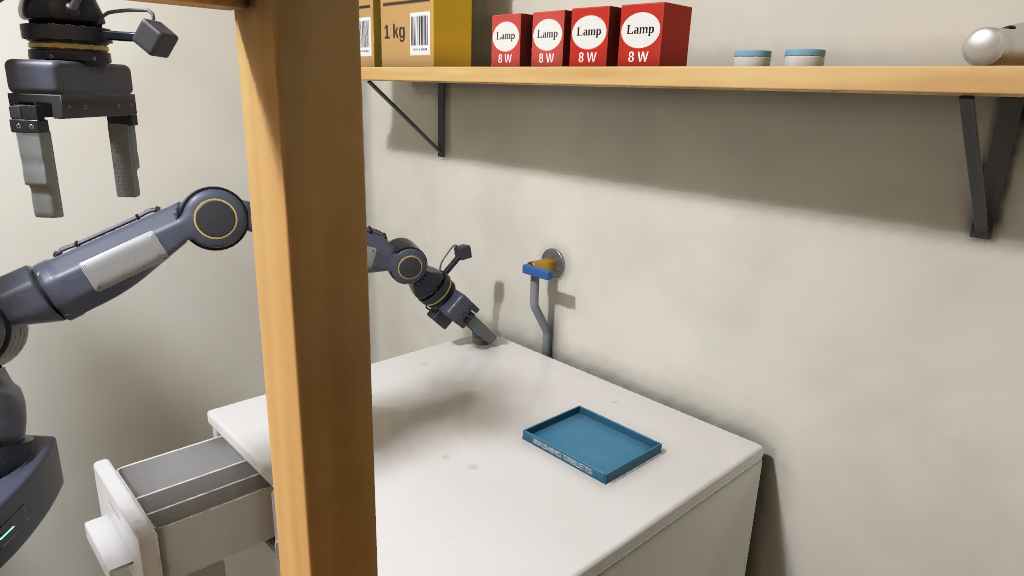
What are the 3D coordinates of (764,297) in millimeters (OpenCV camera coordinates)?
(350, 13, 927)

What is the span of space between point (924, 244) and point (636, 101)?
44.7 cm

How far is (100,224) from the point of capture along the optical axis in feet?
4.162

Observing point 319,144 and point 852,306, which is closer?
point 319,144

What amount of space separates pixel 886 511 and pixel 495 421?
1.731 ft

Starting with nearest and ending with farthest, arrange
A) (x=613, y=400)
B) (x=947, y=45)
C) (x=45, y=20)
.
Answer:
(x=45, y=20)
(x=947, y=45)
(x=613, y=400)

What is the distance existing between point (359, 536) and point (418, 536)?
39.6cm

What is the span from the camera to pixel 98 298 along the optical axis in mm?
934

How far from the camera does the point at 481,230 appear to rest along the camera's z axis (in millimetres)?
1347

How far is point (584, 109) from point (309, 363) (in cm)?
87.9

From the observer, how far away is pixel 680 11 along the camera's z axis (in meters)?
0.779

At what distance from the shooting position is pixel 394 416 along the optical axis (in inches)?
39.10

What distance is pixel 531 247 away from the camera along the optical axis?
4.100 ft

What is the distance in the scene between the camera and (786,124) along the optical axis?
864mm

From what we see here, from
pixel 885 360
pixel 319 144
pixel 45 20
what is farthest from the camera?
pixel 885 360

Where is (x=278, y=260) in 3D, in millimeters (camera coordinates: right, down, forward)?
(-106, -12, 304)

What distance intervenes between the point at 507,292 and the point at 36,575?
1.093m

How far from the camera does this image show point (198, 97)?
1.335 m

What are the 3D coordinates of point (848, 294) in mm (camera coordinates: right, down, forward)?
(424, 8, 844)

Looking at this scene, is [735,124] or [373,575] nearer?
[373,575]

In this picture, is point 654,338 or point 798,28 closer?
point 798,28

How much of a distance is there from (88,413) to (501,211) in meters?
0.912

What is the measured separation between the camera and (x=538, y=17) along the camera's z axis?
895 millimetres
